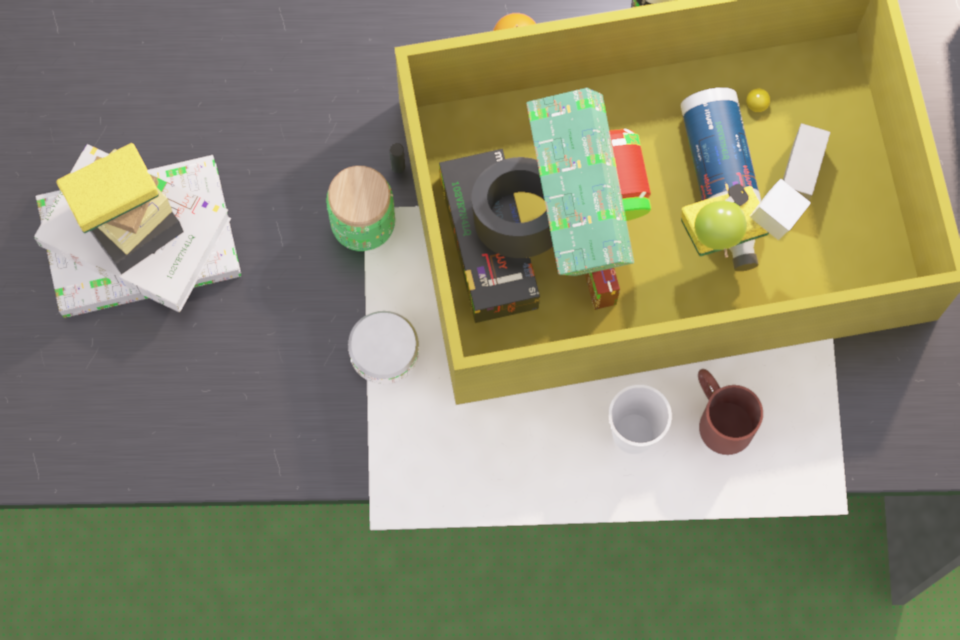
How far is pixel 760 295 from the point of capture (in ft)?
8.363

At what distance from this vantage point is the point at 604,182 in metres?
2.355

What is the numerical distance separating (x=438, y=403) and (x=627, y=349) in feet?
0.838

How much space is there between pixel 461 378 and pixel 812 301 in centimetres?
41.1

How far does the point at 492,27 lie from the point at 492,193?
0.894 ft

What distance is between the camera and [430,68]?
2.504 metres

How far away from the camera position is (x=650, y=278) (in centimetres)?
255.4

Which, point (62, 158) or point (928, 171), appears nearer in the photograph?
point (928, 171)

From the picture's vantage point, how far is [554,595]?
10.987 feet

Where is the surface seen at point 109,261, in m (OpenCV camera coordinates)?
(-0.445, -0.070, 2.495)

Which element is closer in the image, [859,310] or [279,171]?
[859,310]

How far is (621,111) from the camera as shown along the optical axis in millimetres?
2615

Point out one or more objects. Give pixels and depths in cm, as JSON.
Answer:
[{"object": "block", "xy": [779, 209], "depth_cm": 242.4}]

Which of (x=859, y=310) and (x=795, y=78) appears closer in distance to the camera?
(x=859, y=310)

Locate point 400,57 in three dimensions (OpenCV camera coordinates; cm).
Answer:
(-9.4, -31.0, 245.3)

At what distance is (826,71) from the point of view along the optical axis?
8.631ft

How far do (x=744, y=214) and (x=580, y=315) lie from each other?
0.252 m

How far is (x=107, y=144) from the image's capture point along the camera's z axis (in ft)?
8.541
